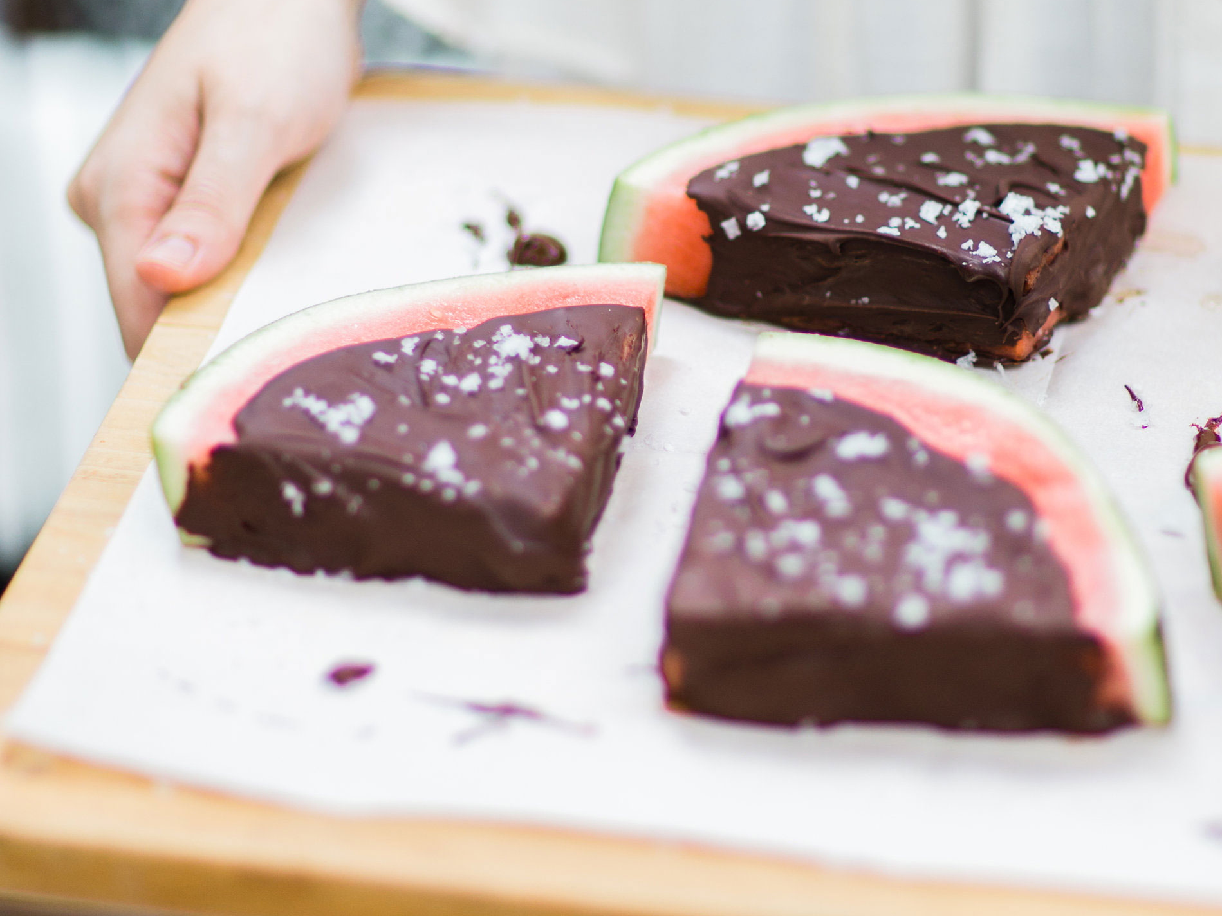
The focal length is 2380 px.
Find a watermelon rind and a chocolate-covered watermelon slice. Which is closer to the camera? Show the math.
Watermelon rind: pixel (828, 119), depth ≈ 62.7 cm
Chocolate-covered watermelon slice: pixel (899, 219), depth ≈ 56.5 cm
Compare the depths: 56.5 < 62.7
Closer: chocolate-covered watermelon slice
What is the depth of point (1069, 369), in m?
0.566
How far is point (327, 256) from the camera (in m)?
0.601
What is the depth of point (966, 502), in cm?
49.5
